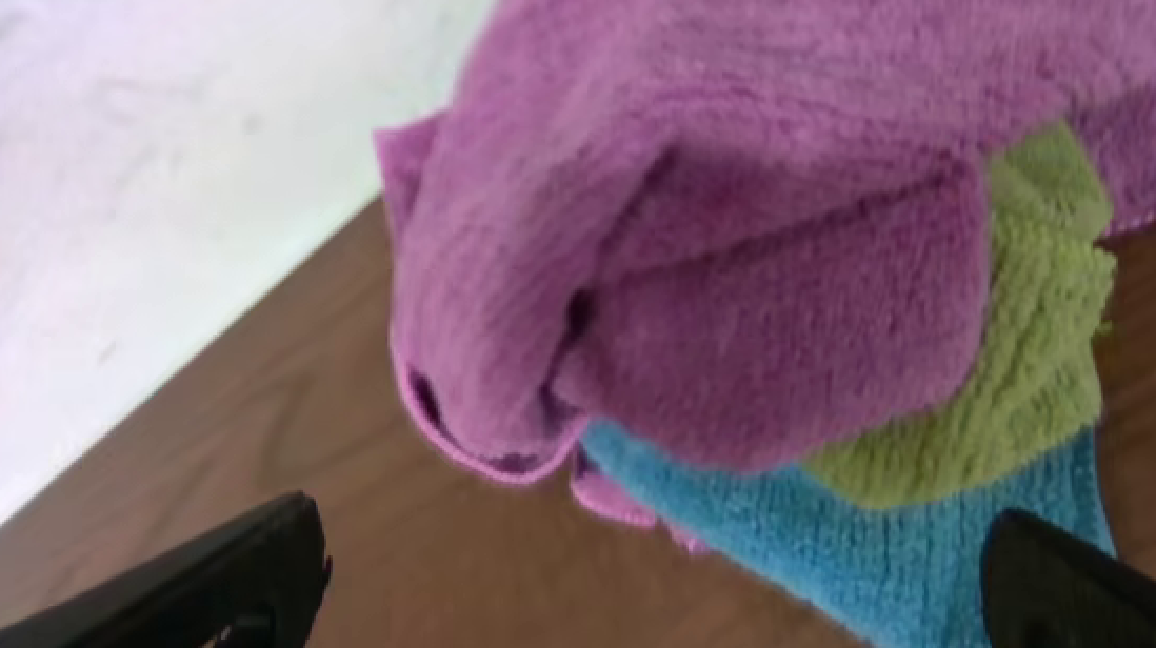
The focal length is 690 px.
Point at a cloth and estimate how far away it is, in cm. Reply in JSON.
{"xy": [1026, 402], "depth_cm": 12.1}
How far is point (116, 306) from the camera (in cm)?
34.3
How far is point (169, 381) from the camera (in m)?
0.372
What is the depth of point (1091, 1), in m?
0.123
